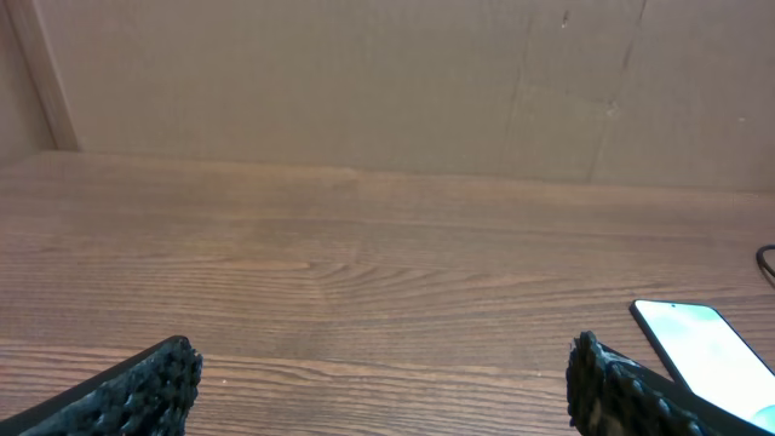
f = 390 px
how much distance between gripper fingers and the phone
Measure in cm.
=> 34.2 cm
